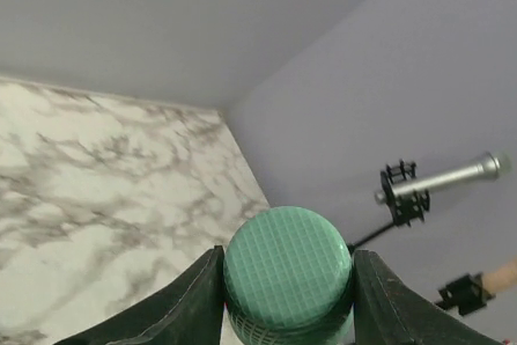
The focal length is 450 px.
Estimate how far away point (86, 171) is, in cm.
60.5
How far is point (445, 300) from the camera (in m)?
0.680
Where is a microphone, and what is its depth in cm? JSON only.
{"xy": [487, 167], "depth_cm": 73.3}
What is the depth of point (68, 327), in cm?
47.8
